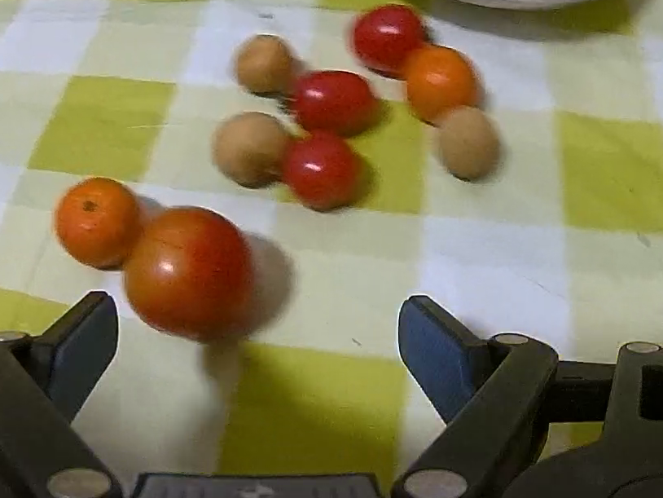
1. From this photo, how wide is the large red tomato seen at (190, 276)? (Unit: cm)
~4.2 centimeters
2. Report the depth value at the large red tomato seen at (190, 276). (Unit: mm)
~183 millimeters
